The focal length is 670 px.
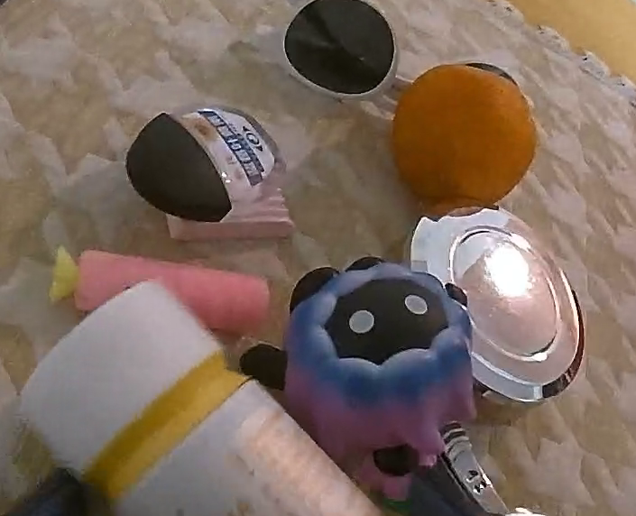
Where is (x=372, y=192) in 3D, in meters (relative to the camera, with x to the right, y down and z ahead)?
(0.020, -0.024, 0.248)

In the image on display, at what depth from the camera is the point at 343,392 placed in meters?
0.158

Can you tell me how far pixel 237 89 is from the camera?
0.246m

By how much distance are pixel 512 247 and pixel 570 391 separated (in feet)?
0.207

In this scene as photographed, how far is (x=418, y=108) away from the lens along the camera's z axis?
0.234 meters

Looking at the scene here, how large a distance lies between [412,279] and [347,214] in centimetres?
6.8

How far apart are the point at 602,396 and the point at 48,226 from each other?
21.4cm

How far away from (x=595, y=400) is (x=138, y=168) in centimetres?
19.2

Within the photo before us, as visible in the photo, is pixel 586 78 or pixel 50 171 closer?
pixel 50 171

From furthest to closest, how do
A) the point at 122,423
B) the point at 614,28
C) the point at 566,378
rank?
the point at 614,28 > the point at 566,378 > the point at 122,423

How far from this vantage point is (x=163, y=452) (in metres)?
0.127

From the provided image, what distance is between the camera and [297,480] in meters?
0.132

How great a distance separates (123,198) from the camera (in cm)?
20.1

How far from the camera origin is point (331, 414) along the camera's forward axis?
0.160 meters

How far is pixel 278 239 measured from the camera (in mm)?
218

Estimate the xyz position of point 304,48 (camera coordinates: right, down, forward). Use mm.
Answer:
(-4, -81, 253)

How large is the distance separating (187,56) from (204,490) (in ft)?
0.563

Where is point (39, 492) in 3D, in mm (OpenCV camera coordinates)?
(-55, 46, 120)

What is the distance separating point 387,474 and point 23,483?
92 mm

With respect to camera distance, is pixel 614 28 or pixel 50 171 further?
pixel 614 28

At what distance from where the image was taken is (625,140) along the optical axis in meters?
0.370

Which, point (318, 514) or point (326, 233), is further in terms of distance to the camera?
point (326, 233)

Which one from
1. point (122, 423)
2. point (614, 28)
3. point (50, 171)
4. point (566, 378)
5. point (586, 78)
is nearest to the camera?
point (122, 423)
